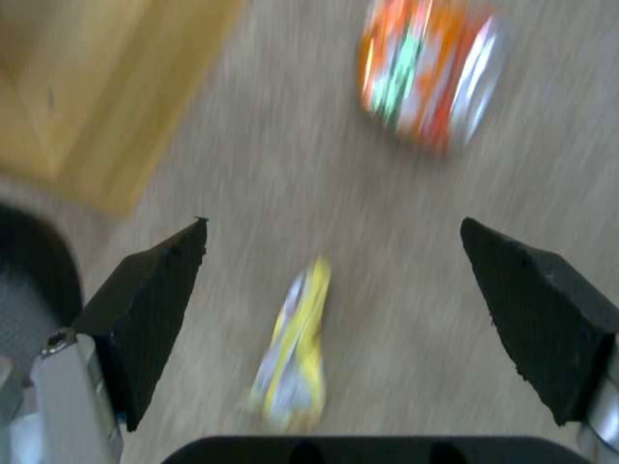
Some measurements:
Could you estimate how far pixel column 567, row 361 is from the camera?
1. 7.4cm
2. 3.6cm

1.

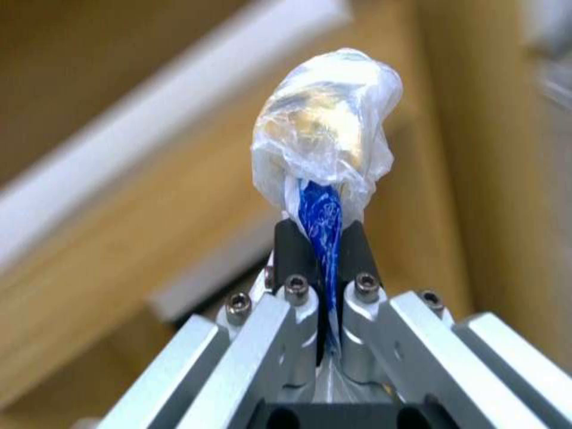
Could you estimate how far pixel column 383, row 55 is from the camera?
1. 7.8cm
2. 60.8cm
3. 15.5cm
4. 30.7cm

4.

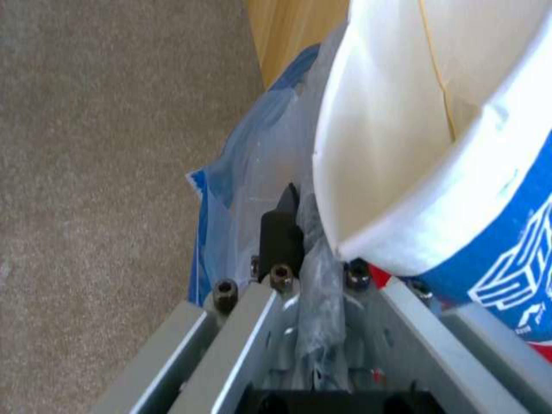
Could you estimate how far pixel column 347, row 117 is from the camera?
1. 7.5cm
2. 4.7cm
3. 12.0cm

3.

